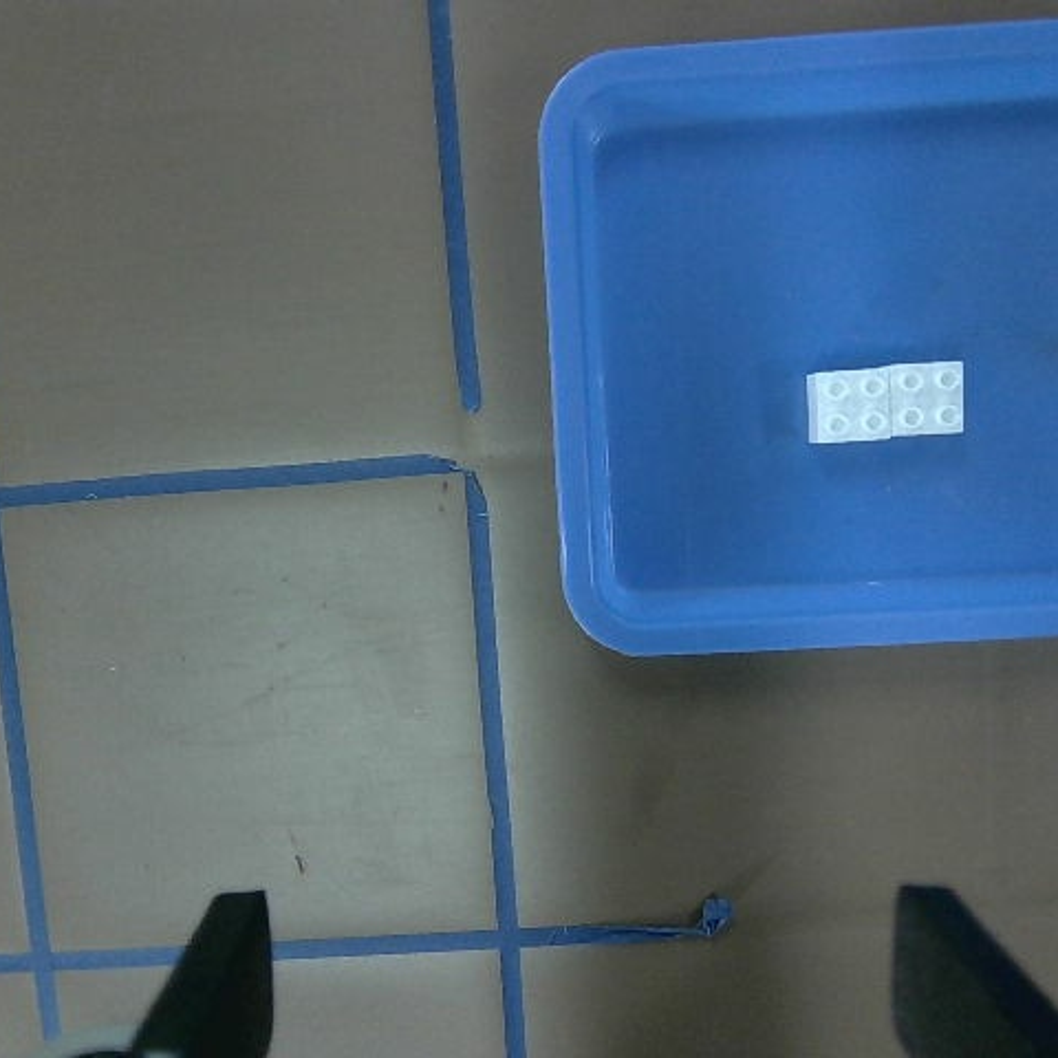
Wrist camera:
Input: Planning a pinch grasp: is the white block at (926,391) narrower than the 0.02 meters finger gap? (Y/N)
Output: N
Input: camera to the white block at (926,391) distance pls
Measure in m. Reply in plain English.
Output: From the viewpoint of this photo, the white block at (926,391) is 0.458 meters away.
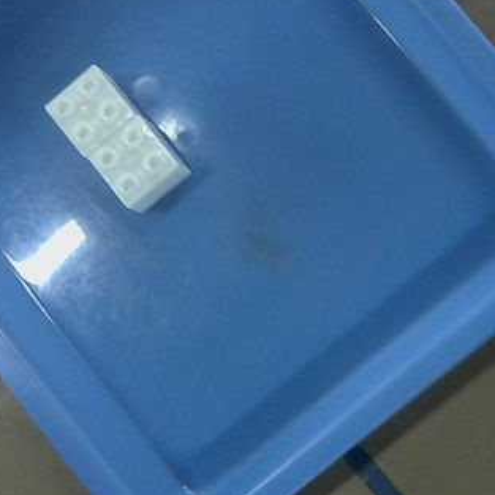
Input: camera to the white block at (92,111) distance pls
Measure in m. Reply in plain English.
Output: From the viewpoint of this photo, the white block at (92,111) is 0.343 meters away.
